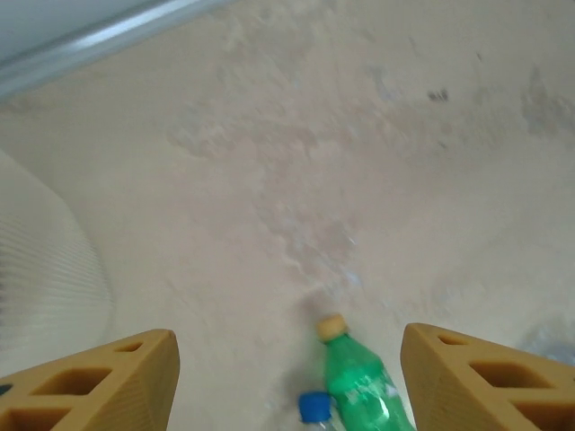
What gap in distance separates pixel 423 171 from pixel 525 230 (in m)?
0.148

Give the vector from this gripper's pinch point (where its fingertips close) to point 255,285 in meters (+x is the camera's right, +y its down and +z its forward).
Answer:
(-0.032, 0.045, 0.290)

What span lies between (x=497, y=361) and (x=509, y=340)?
0.413 metres

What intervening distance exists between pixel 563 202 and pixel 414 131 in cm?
21.8

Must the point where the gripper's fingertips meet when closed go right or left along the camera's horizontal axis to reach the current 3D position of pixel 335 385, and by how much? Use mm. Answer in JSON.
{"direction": "right", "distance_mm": 47}

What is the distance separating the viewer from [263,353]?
0.367 metres

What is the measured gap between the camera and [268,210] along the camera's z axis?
1.339 feet

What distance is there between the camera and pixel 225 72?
0.450 m

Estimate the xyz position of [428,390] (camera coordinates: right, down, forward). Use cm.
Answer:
(3.2, 3.9, 7.7)

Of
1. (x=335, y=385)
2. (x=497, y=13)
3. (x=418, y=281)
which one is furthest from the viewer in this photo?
(x=497, y=13)

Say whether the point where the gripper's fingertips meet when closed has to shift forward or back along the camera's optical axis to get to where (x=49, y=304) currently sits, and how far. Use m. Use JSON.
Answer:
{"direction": "forward", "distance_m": 0.143}

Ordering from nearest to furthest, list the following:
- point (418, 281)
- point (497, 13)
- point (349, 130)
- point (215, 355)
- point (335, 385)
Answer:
1. point (335, 385)
2. point (215, 355)
3. point (418, 281)
4. point (349, 130)
5. point (497, 13)

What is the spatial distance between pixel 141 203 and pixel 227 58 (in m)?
0.218

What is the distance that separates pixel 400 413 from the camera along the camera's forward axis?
0.320 metres

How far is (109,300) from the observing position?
36.0cm

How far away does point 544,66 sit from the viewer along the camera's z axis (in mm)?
512

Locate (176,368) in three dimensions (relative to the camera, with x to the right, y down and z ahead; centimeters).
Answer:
(-2.9, 4.2, 9.5)

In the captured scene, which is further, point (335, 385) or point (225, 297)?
point (225, 297)

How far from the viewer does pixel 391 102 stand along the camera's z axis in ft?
1.527

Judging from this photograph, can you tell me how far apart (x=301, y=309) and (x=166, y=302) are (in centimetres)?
14.4

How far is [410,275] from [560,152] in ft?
0.946

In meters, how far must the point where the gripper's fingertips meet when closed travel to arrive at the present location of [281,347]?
0.297

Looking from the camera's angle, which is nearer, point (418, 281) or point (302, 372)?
point (302, 372)

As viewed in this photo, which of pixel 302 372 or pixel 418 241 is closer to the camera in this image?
pixel 302 372

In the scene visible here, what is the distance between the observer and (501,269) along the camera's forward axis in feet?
1.383

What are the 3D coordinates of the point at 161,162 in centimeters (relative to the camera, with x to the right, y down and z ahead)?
(-14.3, -6.0, 40.9)

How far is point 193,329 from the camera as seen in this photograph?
1.199 feet
